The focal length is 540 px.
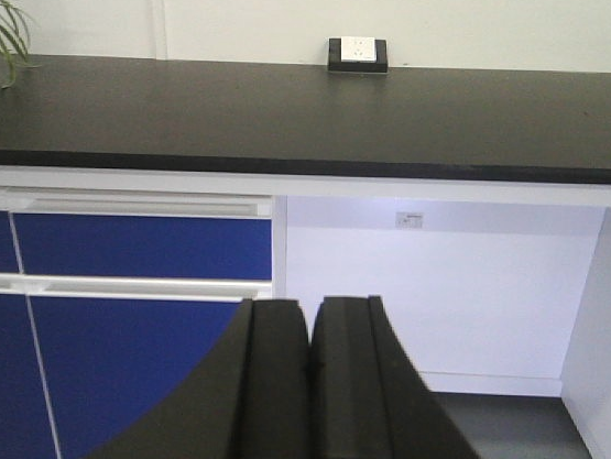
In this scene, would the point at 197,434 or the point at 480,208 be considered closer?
the point at 197,434

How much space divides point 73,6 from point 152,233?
82.6cm

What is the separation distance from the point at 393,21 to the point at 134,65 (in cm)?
64.2

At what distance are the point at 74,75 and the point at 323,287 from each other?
0.72 meters

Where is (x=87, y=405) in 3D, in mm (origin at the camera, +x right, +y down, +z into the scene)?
(-382, 308, 988)

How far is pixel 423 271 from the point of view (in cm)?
125.9

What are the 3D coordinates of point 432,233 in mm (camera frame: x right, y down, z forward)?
(281, 10, 1215)

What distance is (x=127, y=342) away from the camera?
3.039ft

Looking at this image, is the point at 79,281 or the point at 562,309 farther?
the point at 562,309

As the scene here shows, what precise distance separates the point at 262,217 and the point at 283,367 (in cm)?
73.0

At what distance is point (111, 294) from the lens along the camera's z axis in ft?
2.91

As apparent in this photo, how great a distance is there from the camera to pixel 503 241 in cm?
121.8

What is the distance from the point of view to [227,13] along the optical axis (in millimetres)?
1341

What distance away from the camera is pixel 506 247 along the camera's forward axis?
122.5cm

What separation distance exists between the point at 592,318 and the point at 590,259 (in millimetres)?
130

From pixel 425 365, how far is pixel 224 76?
853 millimetres

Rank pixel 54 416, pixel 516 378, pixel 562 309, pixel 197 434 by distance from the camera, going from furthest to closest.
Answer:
pixel 516 378
pixel 562 309
pixel 54 416
pixel 197 434

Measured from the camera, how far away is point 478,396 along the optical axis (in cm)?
143.8

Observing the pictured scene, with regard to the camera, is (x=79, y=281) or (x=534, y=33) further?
(x=534, y=33)

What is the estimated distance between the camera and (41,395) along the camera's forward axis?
3.222 feet

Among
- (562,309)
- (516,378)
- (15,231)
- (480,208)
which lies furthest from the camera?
(516,378)

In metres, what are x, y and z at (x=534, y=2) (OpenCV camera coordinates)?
(0.560, -0.556, 1.313)

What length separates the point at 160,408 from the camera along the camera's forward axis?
8.1 centimetres
